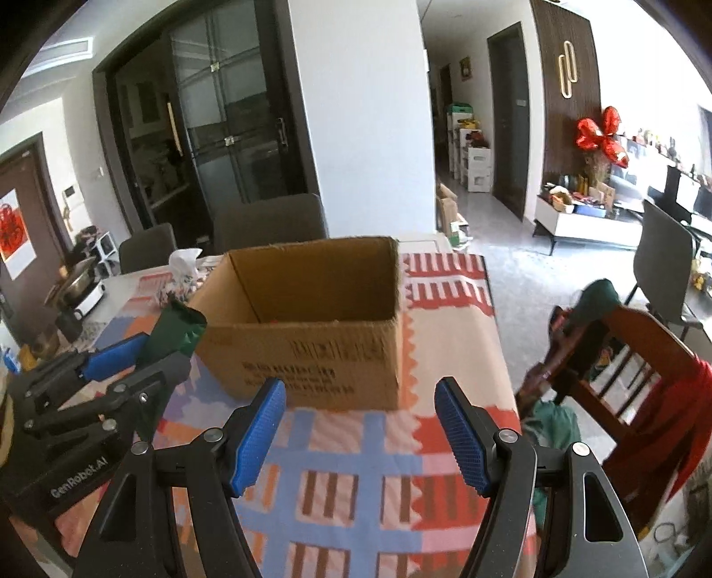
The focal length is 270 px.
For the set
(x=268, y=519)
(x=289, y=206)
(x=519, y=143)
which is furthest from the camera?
(x=519, y=143)

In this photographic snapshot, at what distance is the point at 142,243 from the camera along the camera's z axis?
0.82 metres

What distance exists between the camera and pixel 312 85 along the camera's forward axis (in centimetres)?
96.6

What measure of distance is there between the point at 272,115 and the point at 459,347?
1460 mm

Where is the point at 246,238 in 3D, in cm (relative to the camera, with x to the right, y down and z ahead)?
(-33.3, -20.0, 73.9)

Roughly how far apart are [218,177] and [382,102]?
1.05 m

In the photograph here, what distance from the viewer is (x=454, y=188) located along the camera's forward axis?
3.24m

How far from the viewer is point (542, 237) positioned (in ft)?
6.68

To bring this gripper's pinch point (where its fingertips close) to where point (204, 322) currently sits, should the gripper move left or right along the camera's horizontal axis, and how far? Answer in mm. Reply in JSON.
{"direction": "left", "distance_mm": 91}

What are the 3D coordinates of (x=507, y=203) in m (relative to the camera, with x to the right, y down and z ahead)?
(1.698, -1.184, 2.674)

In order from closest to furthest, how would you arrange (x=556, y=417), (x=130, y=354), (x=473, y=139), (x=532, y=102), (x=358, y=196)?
(x=130, y=354)
(x=556, y=417)
(x=358, y=196)
(x=532, y=102)
(x=473, y=139)

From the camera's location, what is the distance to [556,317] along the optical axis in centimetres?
44.3

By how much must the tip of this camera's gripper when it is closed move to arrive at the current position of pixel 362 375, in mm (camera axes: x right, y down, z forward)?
(1, 29, 126)

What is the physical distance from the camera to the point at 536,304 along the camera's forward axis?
143.0 centimetres

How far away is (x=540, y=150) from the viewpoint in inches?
65.14

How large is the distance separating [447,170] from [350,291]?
4.30 metres

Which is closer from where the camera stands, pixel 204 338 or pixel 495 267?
pixel 204 338

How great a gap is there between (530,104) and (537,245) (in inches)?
51.48

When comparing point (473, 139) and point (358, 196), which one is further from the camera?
point (473, 139)

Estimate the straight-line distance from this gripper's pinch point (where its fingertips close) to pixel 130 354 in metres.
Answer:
0.15

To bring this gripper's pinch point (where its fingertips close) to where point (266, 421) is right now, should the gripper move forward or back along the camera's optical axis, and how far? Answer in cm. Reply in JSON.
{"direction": "back", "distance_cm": 3.6}

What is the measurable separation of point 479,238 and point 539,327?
3.506 ft

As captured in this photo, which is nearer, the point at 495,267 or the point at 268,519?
the point at 268,519

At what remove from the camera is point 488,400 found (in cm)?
29.3

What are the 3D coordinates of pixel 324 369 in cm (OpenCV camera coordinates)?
(-3.4, 6.0, 25.5)

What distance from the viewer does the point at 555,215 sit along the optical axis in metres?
1.62

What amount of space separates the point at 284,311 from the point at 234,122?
1.42 meters
